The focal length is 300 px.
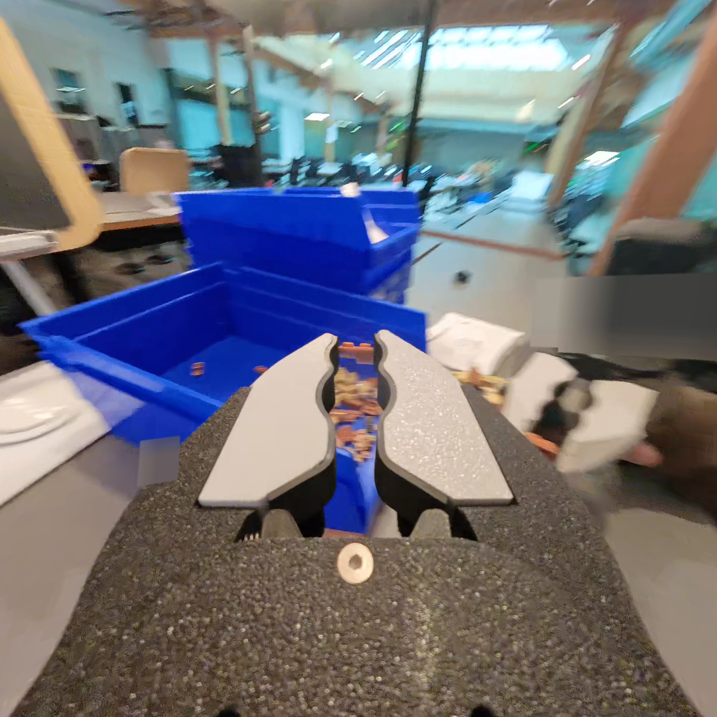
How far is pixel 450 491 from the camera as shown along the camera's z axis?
65mm

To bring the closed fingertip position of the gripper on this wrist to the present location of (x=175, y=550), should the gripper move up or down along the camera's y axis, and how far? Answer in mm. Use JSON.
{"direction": "down", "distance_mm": 45}

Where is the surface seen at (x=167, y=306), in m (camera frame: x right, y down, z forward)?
(-0.212, -0.058, 0.335)

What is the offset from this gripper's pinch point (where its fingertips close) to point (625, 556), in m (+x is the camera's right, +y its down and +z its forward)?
(0.229, 0.178, 0.112)

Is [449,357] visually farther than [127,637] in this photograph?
Yes

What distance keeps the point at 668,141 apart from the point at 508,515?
68.79 inches

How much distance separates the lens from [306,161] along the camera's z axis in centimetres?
481.8

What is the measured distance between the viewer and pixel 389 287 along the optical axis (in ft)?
1.40

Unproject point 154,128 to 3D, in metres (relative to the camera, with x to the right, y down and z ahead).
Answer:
(-1.350, -1.523, 1.990)

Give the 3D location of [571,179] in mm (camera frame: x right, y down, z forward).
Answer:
(3441, -2892, 4858)

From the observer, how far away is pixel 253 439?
7.7 centimetres

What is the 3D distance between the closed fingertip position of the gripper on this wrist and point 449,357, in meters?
0.38

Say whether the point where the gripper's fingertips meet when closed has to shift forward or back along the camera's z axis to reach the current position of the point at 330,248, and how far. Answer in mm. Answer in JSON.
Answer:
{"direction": "forward", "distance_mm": 200}

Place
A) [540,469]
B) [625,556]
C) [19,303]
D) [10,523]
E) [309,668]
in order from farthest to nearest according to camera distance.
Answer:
[19,303], [625,556], [10,523], [540,469], [309,668]

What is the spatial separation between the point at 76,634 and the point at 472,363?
0.47m

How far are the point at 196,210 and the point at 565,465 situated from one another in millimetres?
471

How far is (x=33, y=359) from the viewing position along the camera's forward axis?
1538mm

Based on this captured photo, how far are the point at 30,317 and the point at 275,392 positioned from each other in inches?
78.16

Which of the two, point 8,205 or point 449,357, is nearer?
point 8,205

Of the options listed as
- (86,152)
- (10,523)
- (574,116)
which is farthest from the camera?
(574,116)

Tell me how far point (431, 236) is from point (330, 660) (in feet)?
6.07

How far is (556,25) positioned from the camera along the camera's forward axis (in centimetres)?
412.1

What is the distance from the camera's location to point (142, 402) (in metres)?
0.22

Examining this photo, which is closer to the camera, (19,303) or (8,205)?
(8,205)

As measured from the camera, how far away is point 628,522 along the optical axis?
0.28 meters

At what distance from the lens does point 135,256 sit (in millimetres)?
2967

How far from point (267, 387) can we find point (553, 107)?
22.904ft
